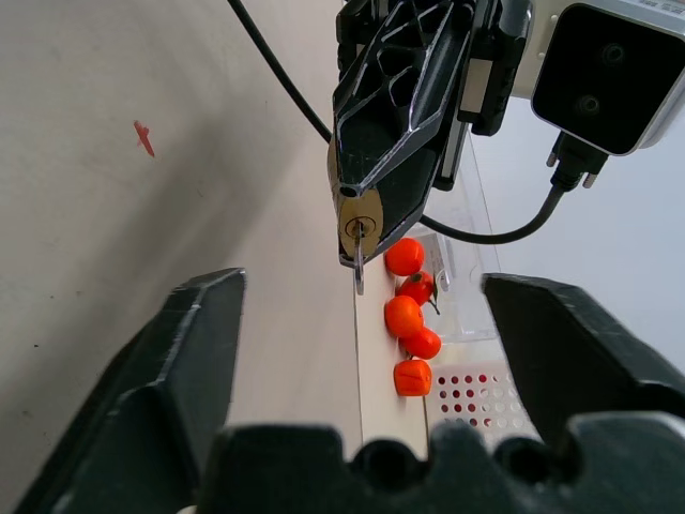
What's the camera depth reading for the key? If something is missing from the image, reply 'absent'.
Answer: Approx. 4.5in
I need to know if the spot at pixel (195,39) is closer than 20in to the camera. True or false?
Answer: True
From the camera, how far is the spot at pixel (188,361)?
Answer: Approx. 2.6in
